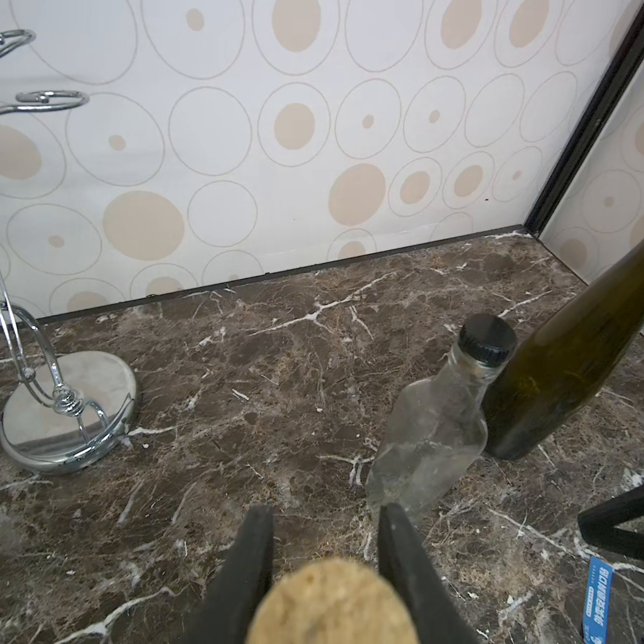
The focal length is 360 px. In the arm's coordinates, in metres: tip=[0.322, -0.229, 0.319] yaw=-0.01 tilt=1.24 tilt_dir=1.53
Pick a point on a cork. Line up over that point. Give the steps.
Cork: pixel (330, 601)
Spot straight below the gripper: (292, 641)
Gap right in the picture: about -0.001 m
Gap up in the picture: about -0.020 m, after correcting for the viewing angle (in raw pixels, the point is above the landing spot)
Picture right, in the arm's axes = (cos(yaw), sin(yaw)) = (cos(-0.01), sin(-0.01)) = (1.000, -0.010)
Picture up, in the arm's axes = (-sin(yaw), cos(yaw)) = (0.010, 1.000)
Move = gap right * picture right + gap up * picture up = -0.001 * (1.000, -0.010) + (-0.020) * (0.010, 1.000) = (-0.001, -0.020) m
New position = tip + move = (0.322, -0.229) + (-0.001, -0.020) = (0.321, -0.249) m
Distance to move = sqrt((-0.001)^2 + (-0.020)^2) = 0.02002 m
Lined up before moving (within 0.02 m)? 0.02002 >= 0.02, so no
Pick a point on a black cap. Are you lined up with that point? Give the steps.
Black cap: pixel (488, 338)
Spot straight below the gripper: (292, 641)
Gap right in the picture: about 0.092 m
Gap up in the picture: about 0.096 m
Picture right, in the arm's axes = (cos(yaw), sin(yaw)) = (cos(-0.01), sin(-0.01)) = (1.000, -0.010)
Picture up, in the arm's axes = (-sin(yaw), cos(yaw)) = (0.010, 1.000)
Move = gap right * picture right + gap up * picture up = 0.092 * (1.000, -0.010) + 0.096 * (0.010, 1.000) = (0.093, 0.095) m
New position = tip + move = (0.322, -0.229) + (0.093, 0.095) = (0.415, -0.134) m
Distance to move = sqrt(0.093^2 + 0.095^2) = 0.133 m
Lined up (within 0.02 m)? 0.133 >= 0.02, so no
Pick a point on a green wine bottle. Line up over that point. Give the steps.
Green wine bottle: pixel (592, 335)
Spot straight below the gripper: (292, 641)
Gap right in the picture: about 0.232 m
Gap up in the picture: about 0.165 m
Picture right, in the arm's axes = (cos(yaw), sin(yaw)) = (cos(-0.01), sin(-0.01)) = (1.000, -0.010)
Picture up, in the arm's axes = (-sin(yaw), cos(yaw)) = (0.010, 1.000)
Move = gap right * picture right + gap up * picture up = 0.232 * (1.000, -0.010) + 0.165 * (0.010, 1.000) = (0.234, 0.163) m
New position = tip + move = (0.322, -0.229) + (0.234, 0.163) = (0.556, -0.066) m
Distance to move = sqrt(0.234^2 + 0.163^2) = 0.285 m
Lined up before moving (within 0.02 m)? 0.285 >= 0.02, so no
